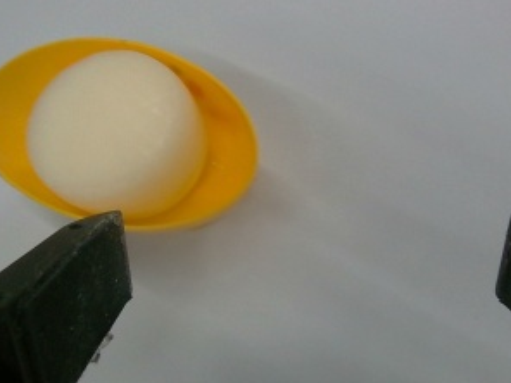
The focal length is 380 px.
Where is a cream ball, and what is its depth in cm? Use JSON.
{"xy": [116, 145], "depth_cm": 13.2}
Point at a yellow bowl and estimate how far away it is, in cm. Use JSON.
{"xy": [19, 80], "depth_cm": 16.2}
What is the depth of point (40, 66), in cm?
16.2
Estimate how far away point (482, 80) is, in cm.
18.6
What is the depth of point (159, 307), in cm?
17.6
